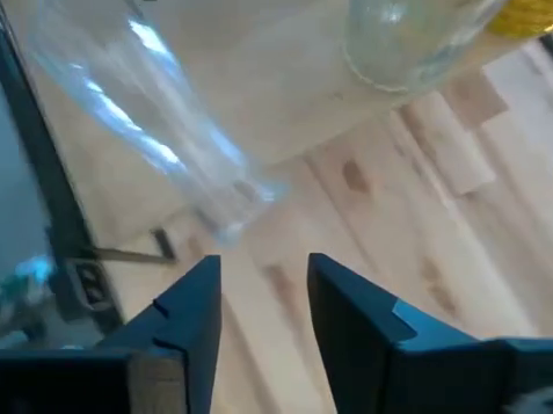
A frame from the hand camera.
Depth to the yellow vase, please. (Unit: cm) Answer: 19.0 cm
Relative to the gripper, how far over to the left or right is the yellow vase? (Unit: cm) Answer: Right: 14.3 cm
in my own camera frame should I move up or down so I'm pointing straight at the yellow vase Answer: Up
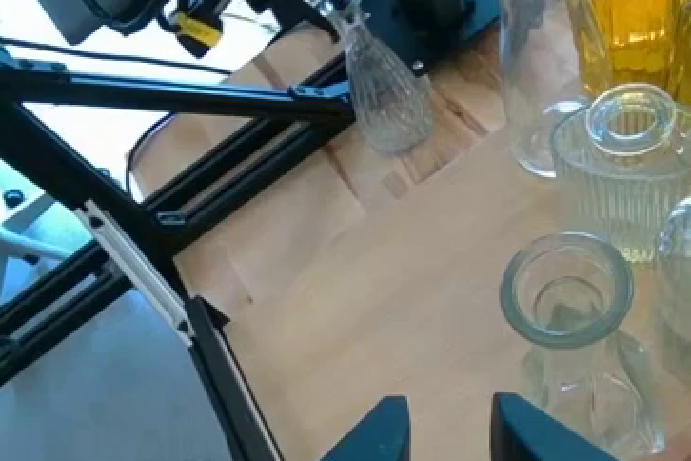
Depth to the yellow tag, please. (Unit: cm) Answer: 43.1 cm
Relative to the gripper, how far over to the left or right is the yellow tag? (Unit: cm) Answer: Left: 14.9 cm
in my own camera frame should I move up or down so I'm pointing straight at the yellow tag Answer: Up
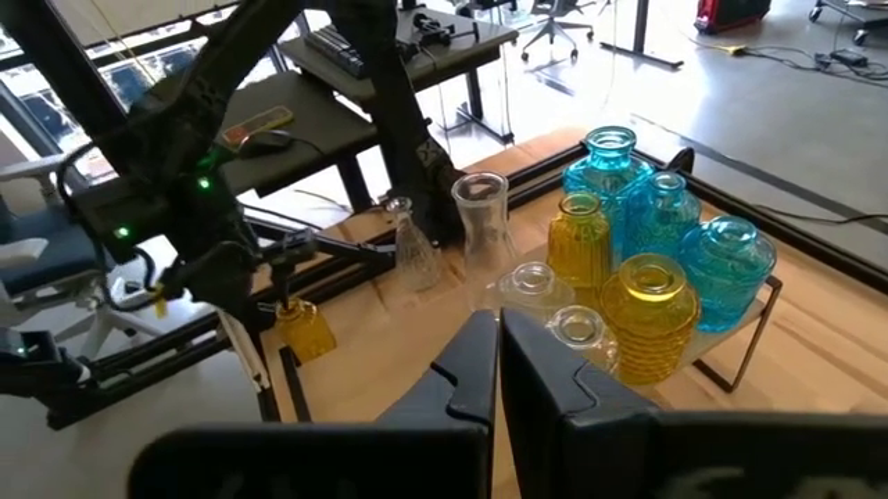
Depth to the yellow vase near (648, 297), please. (Unit: cm) Answer: 31.8 cm
Relative to the gripper, how far over to the left or right is the yellow vase near (648, 297)? (Unit: cm) Answer: Right: 12.8 cm
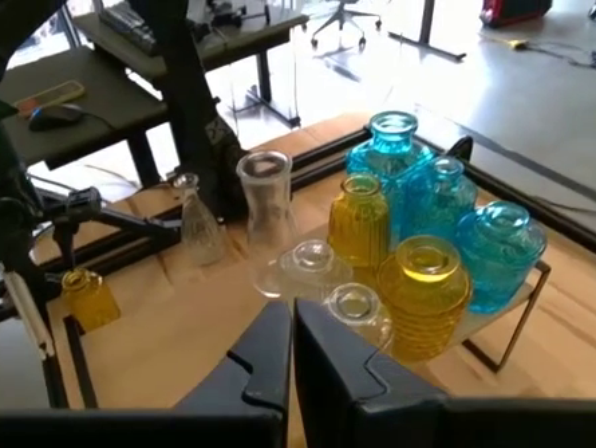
Depth to the yellow vase near (422, 276), please. (Unit: cm) Answer: 31.9 cm
Relative to the gripper, how far over to the left or right is the yellow vase near (422, 276)? (Unit: cm) Answer: Right: 11.7 cm
